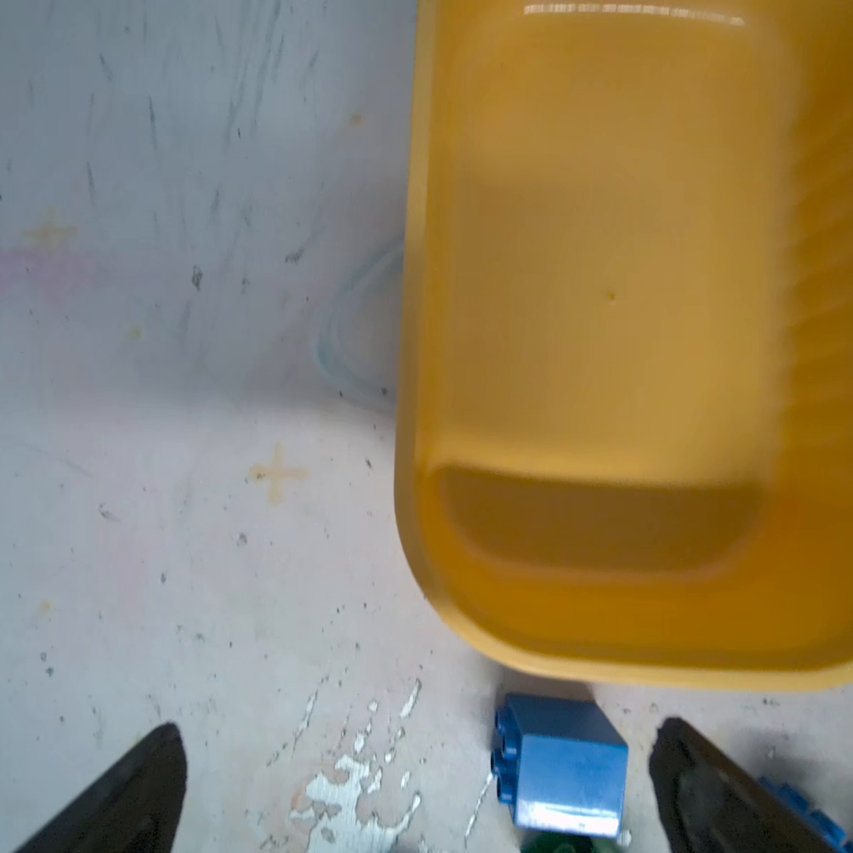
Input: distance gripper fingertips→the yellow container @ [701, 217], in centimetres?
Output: Distance is 21.2 centimetres.
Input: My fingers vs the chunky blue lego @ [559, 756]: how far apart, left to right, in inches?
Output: Best guess: 2.1 inches to the right.
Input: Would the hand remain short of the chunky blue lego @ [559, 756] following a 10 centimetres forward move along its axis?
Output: Nope
